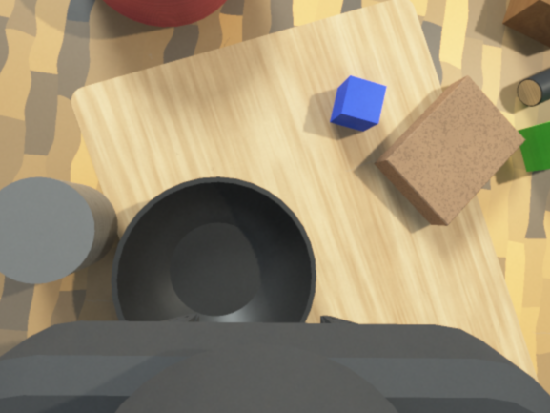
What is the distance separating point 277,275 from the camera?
0.248 metres

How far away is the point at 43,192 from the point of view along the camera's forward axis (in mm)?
192

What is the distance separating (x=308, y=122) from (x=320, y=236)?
3.08 inches

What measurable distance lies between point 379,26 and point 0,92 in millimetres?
253

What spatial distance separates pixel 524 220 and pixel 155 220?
0.264 meters

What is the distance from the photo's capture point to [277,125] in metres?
0.260

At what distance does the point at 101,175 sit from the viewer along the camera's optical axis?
9.52 inches

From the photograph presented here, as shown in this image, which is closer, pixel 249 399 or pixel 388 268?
pixel 249 399

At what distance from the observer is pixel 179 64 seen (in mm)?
250

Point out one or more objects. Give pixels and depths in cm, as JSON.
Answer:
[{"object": "bowl", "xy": [214, 257], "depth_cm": 24.8}, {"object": "cylinder", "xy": [47, 229], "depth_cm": 19.2}, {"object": "battery", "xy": [548, 83], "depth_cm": 26.9}, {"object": "cube", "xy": [357, 104], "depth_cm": 24.2}, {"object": "box", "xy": [450, 152], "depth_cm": 25.6}]

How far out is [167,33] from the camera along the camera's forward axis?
0.249m

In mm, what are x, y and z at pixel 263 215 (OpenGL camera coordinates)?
(-7, -5, -239)

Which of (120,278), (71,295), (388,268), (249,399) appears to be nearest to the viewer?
(249,399)

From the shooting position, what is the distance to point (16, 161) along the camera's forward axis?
0.769 feet

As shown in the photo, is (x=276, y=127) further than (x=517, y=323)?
No

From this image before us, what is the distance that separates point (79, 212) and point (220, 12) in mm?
158

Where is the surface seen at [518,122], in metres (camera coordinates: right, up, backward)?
(0.182, 0.063, -0.288)

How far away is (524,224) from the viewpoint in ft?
0.946
